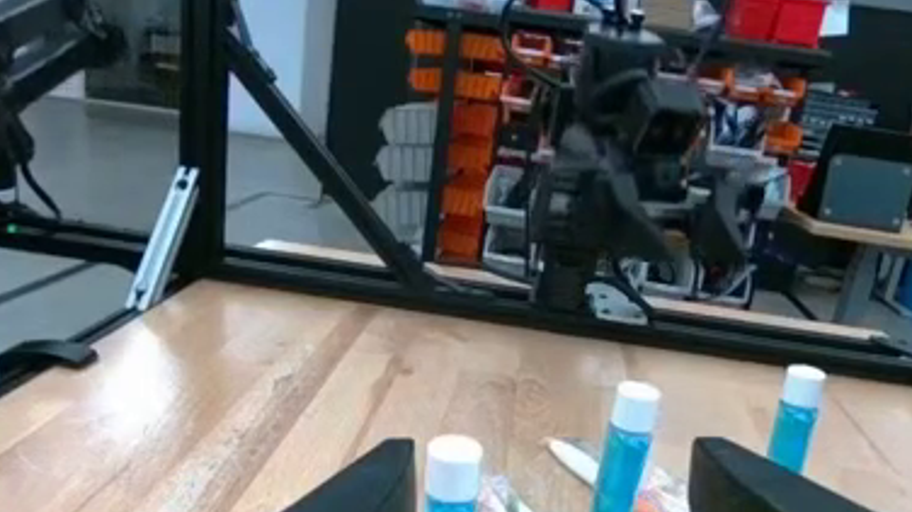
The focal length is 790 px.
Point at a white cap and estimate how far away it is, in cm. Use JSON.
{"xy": [454, 459], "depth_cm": 31.5}
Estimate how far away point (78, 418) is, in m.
0.486
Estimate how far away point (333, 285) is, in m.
0.774
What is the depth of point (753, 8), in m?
2.164
